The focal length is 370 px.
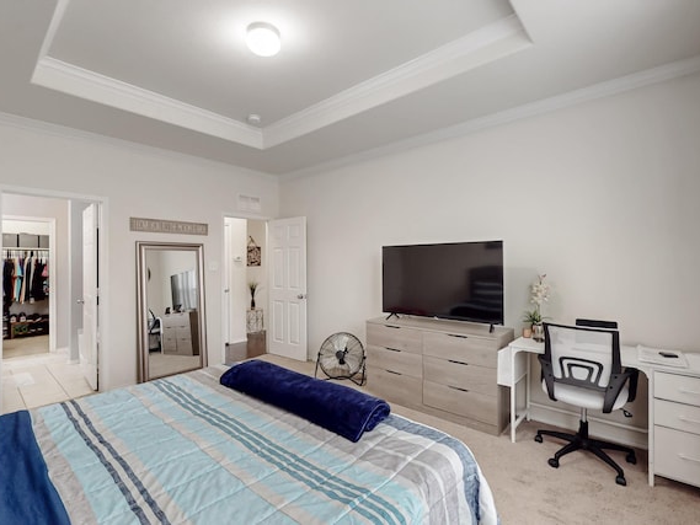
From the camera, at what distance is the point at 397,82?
289cm

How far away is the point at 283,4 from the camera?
2.15 meters

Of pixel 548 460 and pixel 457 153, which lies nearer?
pixel 548 460

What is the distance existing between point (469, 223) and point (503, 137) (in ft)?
2.69

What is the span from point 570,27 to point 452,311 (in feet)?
7.22

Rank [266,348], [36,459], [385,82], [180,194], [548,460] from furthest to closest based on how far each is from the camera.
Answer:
[266,348] → [180,194] → [385,82] → [548,460] → [36,459]

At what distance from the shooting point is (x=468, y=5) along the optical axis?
214 cm

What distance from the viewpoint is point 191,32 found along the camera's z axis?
7.85ft

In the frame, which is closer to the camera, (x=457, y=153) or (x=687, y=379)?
(x=687, y=379)

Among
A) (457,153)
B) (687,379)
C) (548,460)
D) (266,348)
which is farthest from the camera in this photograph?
(266,348)

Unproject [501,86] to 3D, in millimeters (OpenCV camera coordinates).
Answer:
(1138, -1319, 2713)

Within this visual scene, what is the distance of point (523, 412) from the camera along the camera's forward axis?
3077 mm

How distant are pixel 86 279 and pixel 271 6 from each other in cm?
378

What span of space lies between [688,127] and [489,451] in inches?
104

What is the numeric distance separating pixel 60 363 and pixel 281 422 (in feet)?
16.3

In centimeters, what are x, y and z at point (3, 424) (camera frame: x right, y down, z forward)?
(-156, 73, 169)

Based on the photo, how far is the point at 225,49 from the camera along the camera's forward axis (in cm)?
257

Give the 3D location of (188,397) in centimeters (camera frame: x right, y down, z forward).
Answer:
(-88, 74, 202)

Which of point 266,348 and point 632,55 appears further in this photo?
point 266,348

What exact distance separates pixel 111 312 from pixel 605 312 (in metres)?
4.60

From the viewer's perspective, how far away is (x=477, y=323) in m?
3.36

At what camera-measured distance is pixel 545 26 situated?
2.05 m

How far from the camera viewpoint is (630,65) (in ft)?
8.04
